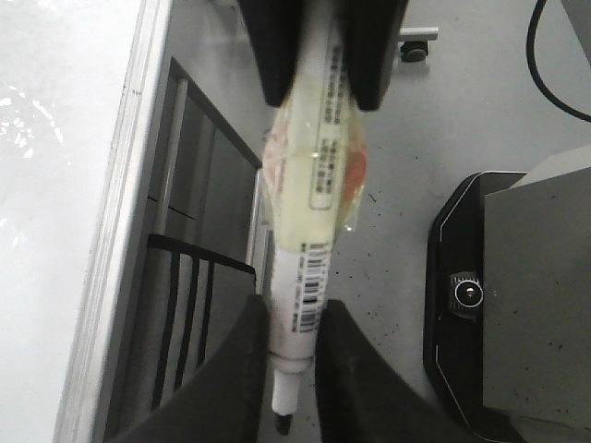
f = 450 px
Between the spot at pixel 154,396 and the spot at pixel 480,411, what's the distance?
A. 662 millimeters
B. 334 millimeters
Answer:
A
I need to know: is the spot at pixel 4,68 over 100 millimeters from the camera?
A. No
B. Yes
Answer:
B
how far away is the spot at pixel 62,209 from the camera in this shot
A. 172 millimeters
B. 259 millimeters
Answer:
B
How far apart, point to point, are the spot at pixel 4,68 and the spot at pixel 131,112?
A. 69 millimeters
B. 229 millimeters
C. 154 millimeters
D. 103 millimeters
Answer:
A
